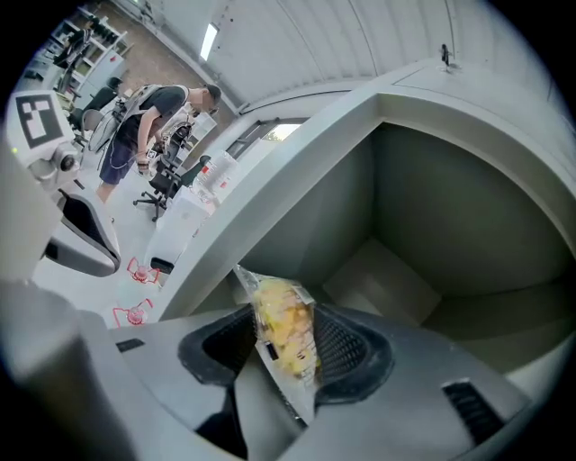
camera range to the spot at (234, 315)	0.073 m
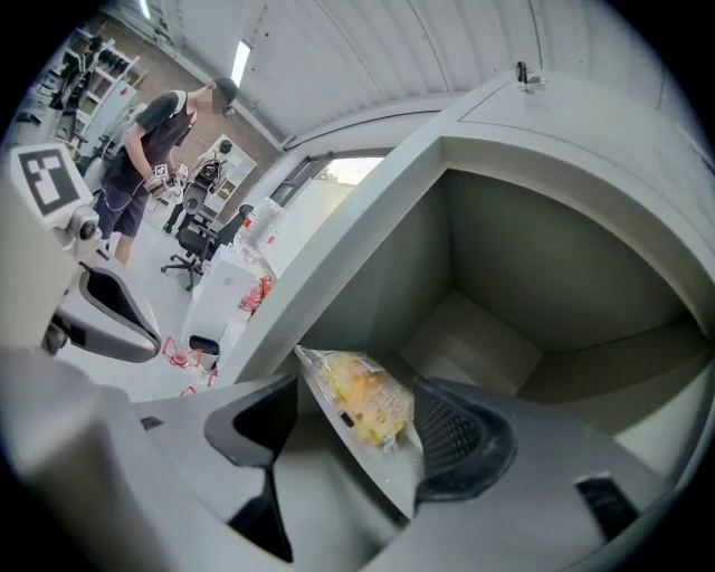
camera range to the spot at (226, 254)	0.947 m
